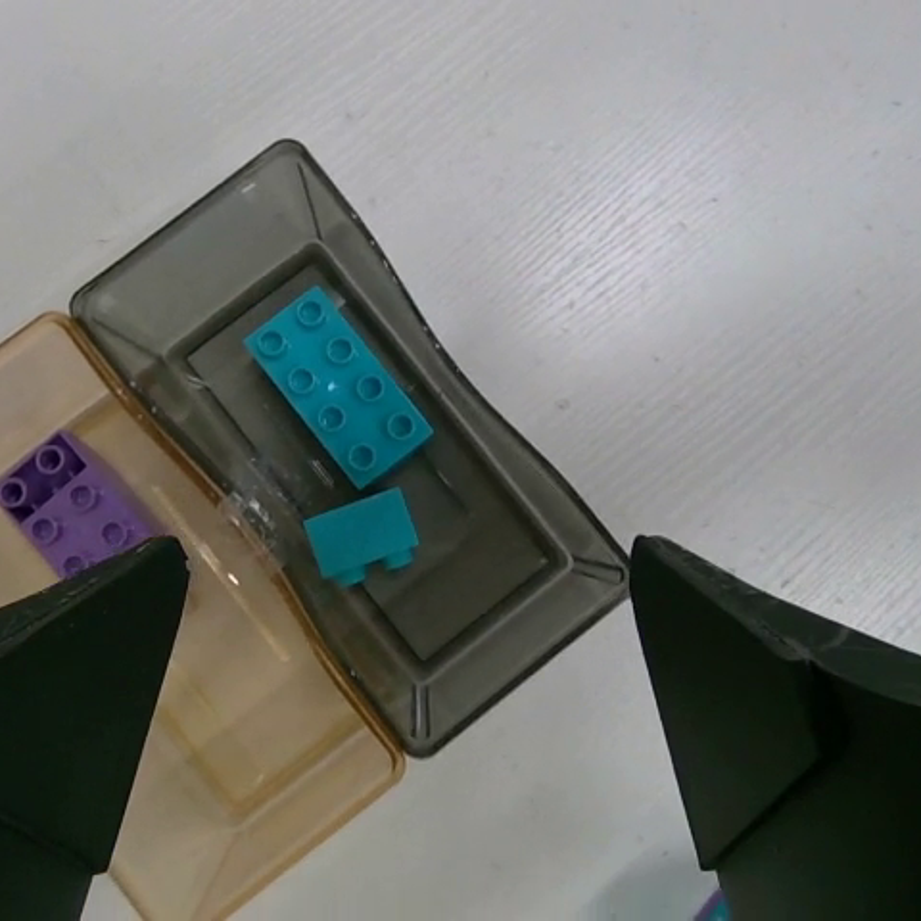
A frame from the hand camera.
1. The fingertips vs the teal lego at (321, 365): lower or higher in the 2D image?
Lower.
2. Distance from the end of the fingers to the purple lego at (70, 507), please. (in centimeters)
14.4 centimeters.
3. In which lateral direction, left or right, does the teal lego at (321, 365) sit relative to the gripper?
Left.
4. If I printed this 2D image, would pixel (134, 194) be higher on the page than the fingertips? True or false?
True.
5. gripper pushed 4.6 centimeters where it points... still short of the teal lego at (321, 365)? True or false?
True.
